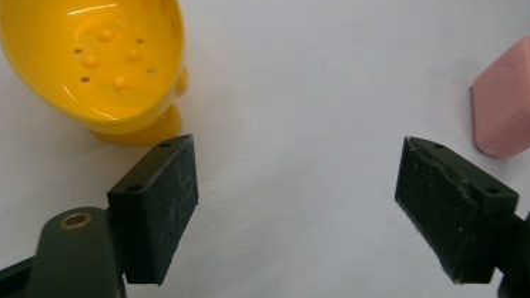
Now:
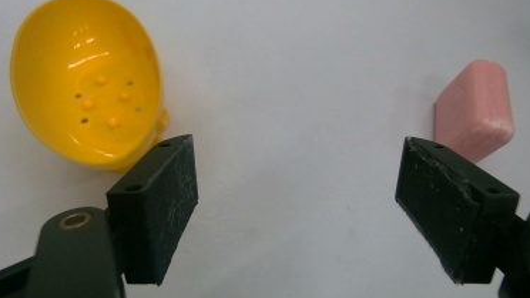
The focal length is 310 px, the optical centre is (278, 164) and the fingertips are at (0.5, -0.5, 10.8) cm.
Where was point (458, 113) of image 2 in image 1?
[509, 93]
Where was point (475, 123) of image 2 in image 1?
out of view
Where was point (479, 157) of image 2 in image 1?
out of view
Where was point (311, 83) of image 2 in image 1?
[338, 61]
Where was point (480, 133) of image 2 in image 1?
out of view
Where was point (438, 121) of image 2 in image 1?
[477, 106]
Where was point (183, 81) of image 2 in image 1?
[198, 48]
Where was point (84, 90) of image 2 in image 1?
[86, 45]
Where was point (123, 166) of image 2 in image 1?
[130, 131]
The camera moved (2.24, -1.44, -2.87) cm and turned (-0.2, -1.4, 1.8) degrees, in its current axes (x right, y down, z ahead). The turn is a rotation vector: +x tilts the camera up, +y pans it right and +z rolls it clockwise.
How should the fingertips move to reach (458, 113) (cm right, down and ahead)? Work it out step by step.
Same point in image 1: (509, 93)
Lens distortion: small
Without the rotation = (509, 93) rotated by (0.2, 1.4, -1.8) degrees = (519, 83)
Parallax in x = 519 - 458 = 61 px
Pixels from centre = 519 - 278 = 241 px
Depth = (focal length * move right - pixels from centre * move ahead) / parallax = (310 * 2.24 - 241 * (-2.87)) / 61 = (694.4 - (-691.67)) / 61 = 1386.07 / 61 = 22.7 cm
Right of the camera ≈ 13.3 cm
Down from the camera ≈ -3.8 cm
Offset = (right, down, depth) - fingertips = (13.3, -3.8, 22.7) - (0.5, -0.5, 10.8) = (12.8, -3.3, 11.9) cm
Between the fingers? no
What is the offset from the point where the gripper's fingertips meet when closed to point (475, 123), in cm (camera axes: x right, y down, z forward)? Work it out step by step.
Same point in image 1: out of view, so can't triangulate
Estimated depth ≈ 20.9 cm
Right of the camera = (x - centre x) * depth / focal length = (475 - 278) * 20.9 / 310 = 13.3 cm
Down from the camera = (y - centre y) * depth / focal length = (123 - 164) * 20.9 / 310 = -2.8 cm
Offset = (right, down, depth) - fingertips = (13.3, -2.8, 20.9) - (0.5, -0.5, 10.8) = (12.8, -2.3, 10.1) cm
Between the fingers? no
